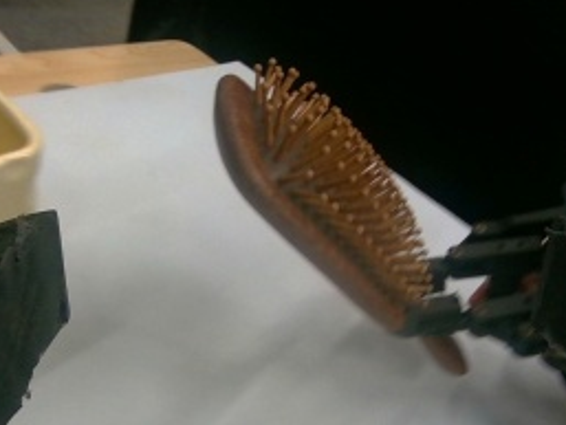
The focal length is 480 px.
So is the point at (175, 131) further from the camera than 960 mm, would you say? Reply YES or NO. NO.
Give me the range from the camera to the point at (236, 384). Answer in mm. Its depth is about 285 mm.
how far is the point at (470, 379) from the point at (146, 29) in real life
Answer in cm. About 144.4 cm, straight-line.
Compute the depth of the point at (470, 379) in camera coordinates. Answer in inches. Around 14.5 in.
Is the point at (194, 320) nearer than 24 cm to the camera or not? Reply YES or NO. NO.
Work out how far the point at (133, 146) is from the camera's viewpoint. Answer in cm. Depth: 41.2 cm.
